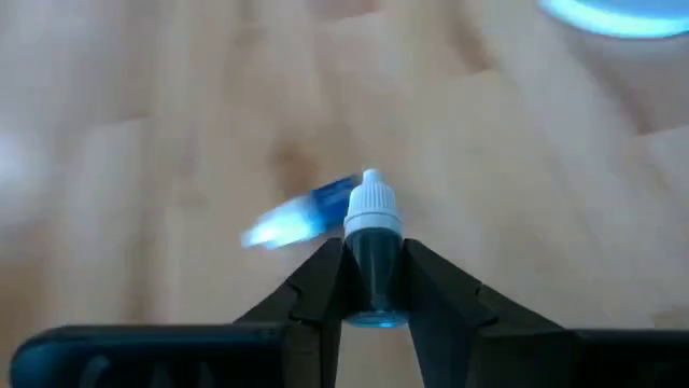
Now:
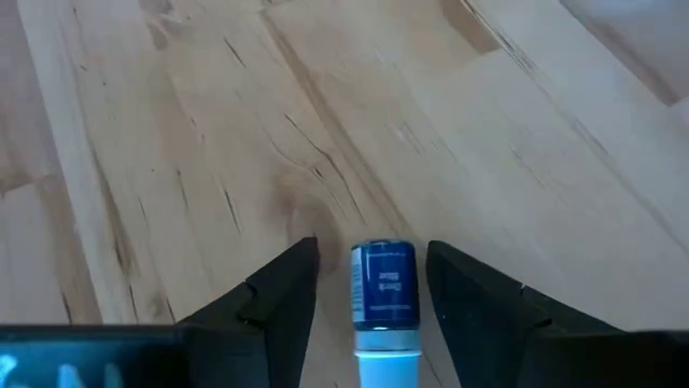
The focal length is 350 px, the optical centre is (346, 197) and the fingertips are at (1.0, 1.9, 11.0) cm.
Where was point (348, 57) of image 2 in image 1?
[367, 63]
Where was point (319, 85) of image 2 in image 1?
[338, 81]
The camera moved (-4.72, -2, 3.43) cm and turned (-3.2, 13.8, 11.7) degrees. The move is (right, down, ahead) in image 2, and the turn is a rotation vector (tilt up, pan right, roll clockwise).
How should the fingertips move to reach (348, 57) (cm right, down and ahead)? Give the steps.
In image 1: (367, 63)
Lens distortion: small
With the camera's turn undone = (367, 63) rotated by (3.2, -13.8, -11.7) degrees = (251, 44)
Disparity in x = 251 − 348 = -97 px
Pixels from centre = 251 − 346 = -95 px
Depth = (focal length × move right − pixels from centre × move ahead) / disparity = (350 × (-4.72) − (-95) × 3.43) / (-97) = (-1652 − (-325.85)) / (-97) = -1326.15 / (-97) = 13.7 cm
Right of the camera = (x − centre x) × depth / focal length = (348 − 346) × 13.7 / 350 = 0.1 cm
Down from the camera = (y − centre y) × depth / focal length = (57 − 197) × 13.7 / 350 = -5.5 cm
From the fingertips = (right, down, depth) − fingertips = (0.1, -5.5, 13.7) − (1.0, 1.9, 11.0) = (-0.9, -7.4, 2.7) cm
Between the fingers? no
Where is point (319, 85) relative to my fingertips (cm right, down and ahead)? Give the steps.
In image 1: (338, 81)
Lens distortion: small
With the camera's turn undone = (338, 81) rotated by (3.2, -13.8, -11.7) degrees = (223, 66)
Disparity in x = 223 − 319 = -96 px
Pixels from centre = 223 − 346 = -123 px
Depth = (focal length × move right − pixels from centre × move ahead) / disparity = (350 × (-4.72) − (-123) × 3.43) / (-96) = (-1652 − (-421.89)) / (-96) = -1230.11 / (-96) = 12.8 cm
Right of the camera = (x − centre x) × depth / focal length = (319 − 346) × 12.8 / 350 = -1.0 cm
Down from the camera = (y − centre y) × depth / focal length = (85 − 197) × 12.8 / 350 = -4.1 cm
From the fingertips = (right, down, depth) − fingertips = (-1.0, -4.1, 12.8) − (1.0, 1.9, 11.0) = (-2.0, -6.0, 1.8) cm
Between the fingers? no
